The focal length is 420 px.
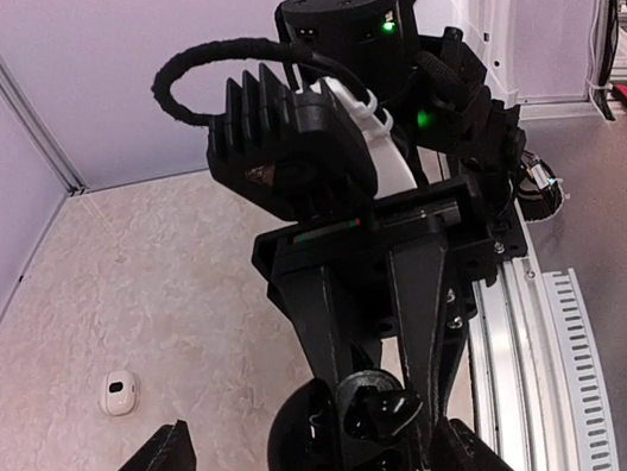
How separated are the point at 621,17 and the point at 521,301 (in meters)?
0.874

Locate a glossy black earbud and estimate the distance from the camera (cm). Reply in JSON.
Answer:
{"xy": [386, 412], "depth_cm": 11.0}

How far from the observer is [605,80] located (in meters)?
0.524

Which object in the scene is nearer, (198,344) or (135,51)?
(198,344)

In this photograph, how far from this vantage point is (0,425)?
0.428 meters

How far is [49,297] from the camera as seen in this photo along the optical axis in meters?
0.571

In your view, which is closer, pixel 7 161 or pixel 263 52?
pixel 263 52

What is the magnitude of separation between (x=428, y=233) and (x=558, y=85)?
611mm

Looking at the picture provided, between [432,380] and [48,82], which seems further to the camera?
[48,82]

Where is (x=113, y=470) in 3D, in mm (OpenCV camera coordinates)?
(-214, 252, 366)

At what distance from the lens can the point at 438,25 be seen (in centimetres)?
24.1

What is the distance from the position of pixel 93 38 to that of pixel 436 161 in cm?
57.8

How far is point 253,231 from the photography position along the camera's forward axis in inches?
21.77

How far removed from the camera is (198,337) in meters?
0.462

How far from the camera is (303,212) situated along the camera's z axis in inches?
5.26

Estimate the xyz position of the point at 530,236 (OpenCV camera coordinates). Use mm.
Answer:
(249, 1, 440)

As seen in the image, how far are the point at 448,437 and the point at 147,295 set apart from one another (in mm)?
507

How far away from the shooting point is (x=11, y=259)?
2.096 feet
